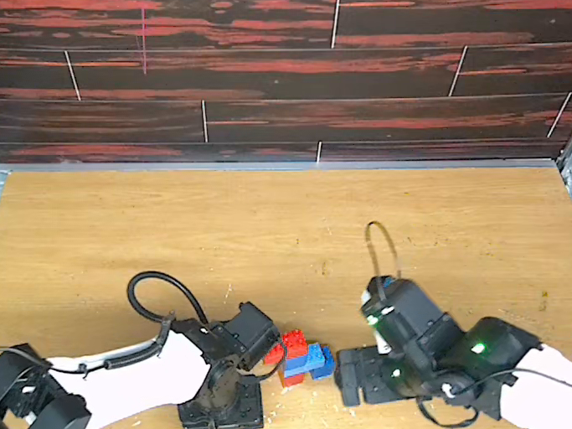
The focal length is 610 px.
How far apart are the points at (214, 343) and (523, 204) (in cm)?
76.6
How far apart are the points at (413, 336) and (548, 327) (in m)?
0.51
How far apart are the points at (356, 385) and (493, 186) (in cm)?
64.5
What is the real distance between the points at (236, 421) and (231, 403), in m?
0.05
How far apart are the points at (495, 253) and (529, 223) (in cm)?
10.3
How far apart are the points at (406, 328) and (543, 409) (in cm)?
14.6
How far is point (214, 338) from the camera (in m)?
0.68
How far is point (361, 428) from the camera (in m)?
0.90
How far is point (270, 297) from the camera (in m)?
1.06
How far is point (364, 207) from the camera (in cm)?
116.0
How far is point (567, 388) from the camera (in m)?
0.51
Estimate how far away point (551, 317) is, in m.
1.02
